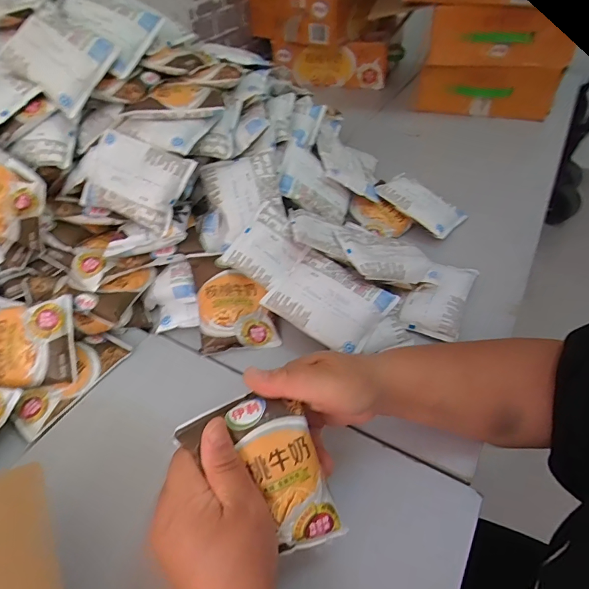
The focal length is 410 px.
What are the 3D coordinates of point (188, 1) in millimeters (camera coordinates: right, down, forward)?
(-228, -631, 889)

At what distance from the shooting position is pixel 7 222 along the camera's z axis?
18.42 inches

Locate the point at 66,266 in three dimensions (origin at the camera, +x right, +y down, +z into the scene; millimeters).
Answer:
(-274, -34, 498)

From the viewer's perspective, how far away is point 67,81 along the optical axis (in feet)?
1.557

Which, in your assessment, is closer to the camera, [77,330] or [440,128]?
[77,330]

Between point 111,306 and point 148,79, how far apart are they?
294 mm

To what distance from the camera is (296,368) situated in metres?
0.311

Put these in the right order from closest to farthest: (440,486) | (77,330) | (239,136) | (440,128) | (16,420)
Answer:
1. (440,486)
2. (16,420)
3. (77,330)
4. (239,136)
5. (440,128)

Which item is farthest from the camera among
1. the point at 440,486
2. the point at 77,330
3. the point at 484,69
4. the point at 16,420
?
the point at 484,69

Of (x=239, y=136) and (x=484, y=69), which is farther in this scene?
(x=484, y=69)

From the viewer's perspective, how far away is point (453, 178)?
43.38 inches

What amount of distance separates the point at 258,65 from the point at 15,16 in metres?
0.304

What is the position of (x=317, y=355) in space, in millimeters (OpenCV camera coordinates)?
(18, 48, 324)

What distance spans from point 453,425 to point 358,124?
0.869m

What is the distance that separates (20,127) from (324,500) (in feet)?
1.692

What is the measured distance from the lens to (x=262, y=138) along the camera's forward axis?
56.4 cm

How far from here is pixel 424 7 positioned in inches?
30.82

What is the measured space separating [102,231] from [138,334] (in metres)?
0.145

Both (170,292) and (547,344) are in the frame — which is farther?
(170,292)

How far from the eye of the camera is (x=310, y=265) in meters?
0.498

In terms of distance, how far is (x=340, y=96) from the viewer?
3.475 ft

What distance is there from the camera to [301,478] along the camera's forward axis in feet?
0.947

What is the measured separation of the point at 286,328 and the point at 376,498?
199mm
